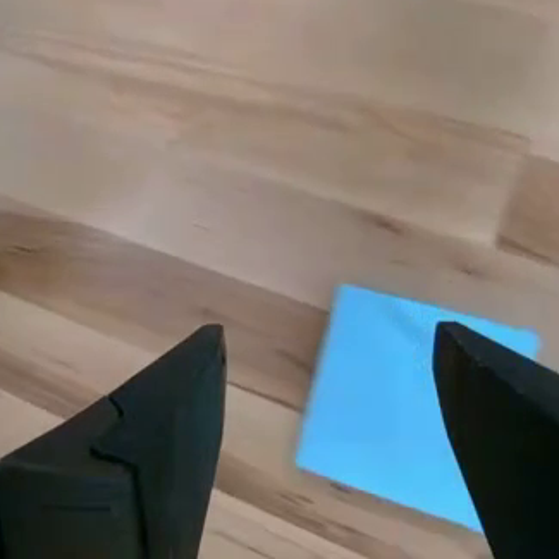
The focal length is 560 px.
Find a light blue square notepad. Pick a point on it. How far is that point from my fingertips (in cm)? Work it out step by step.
Where the fingertips would meet: at (339, 348), depth ≈ 10.9 cm
Light blue square notepad: at (372, 444), depth ≈ 21.4 cm
Forward = object depth - fingertip depth = 21.4 - 10.9 = 10.5 cm
Right of the fingertips ≈ 2.3 cm
Down from the fingertips ≈ 5.5 cm
Total distance = sqrt(forward^2 + right^2 + down^2) = sqrt(10.5^2 + 2.3^2 + 5.5^2) = 12.1 cm
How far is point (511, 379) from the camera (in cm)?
7.9
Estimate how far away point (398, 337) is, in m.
0.212
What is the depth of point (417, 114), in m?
0.219
